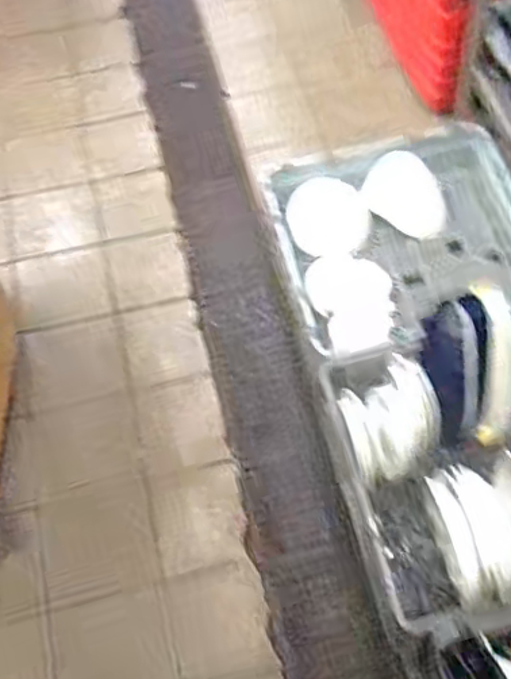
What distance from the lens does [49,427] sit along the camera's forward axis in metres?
1.478

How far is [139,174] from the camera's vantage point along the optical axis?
6.129ft

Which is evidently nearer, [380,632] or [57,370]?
[380,632]

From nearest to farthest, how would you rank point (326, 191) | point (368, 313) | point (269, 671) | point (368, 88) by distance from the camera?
1. point (269, 671)
2. point (368, 313)
3. point (326, 191)
4. point (368, 88)

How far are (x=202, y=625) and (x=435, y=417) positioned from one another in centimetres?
52.5

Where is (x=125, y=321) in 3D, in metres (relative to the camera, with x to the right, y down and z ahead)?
(-0.257, -0.030, 1.590)

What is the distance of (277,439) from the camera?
1446 mm

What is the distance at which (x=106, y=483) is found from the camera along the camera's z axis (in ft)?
4.679

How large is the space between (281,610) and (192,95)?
1258 millimetres

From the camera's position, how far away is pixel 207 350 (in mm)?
1556

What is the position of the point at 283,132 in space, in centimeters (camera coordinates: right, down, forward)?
(7.1, -47.3, 183.9)

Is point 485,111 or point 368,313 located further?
point 485,111

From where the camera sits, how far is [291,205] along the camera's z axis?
155.2 centimetres

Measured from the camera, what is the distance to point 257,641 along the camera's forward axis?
4.105 feet

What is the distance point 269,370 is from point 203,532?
34.8 cm

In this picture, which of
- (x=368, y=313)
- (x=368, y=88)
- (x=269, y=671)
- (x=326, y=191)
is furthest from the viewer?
(x=368, y=88)

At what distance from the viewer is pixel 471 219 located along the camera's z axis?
61.66 inches

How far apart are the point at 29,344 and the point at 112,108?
714 millimetres

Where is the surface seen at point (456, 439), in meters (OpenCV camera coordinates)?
(0.323, 0.161, 1.199)

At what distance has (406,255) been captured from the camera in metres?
1.530

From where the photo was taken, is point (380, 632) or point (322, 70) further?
point (322, 70)

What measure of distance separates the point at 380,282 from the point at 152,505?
0.594 meters

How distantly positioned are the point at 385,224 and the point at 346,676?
875mm
